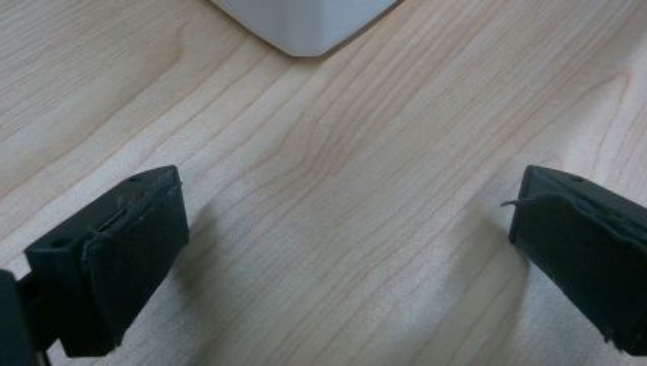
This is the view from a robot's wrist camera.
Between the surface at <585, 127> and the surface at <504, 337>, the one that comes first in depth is the surface at <504, 337>.
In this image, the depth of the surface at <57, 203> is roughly 10.6 centimetres.
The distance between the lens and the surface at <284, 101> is 12.1 centimetres.
